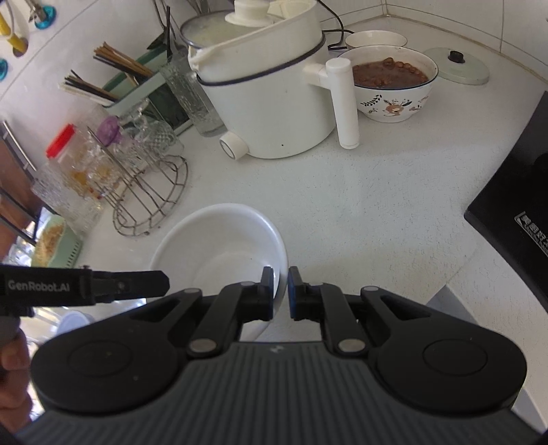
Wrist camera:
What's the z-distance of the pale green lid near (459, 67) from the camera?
Estimated at 333 mm.
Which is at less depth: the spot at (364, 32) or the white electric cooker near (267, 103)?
the white electric cooker near (267, 103)
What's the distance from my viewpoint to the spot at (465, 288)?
It's roughly 183 mm from the lens.
